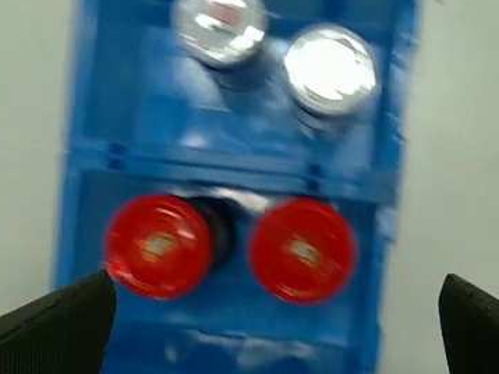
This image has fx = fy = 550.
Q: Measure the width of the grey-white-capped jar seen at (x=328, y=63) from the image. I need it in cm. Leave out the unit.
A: 6.2
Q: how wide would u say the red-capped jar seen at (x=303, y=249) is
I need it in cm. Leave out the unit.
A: 6.7
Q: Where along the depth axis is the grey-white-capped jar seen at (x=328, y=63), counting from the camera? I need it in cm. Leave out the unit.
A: 37.7
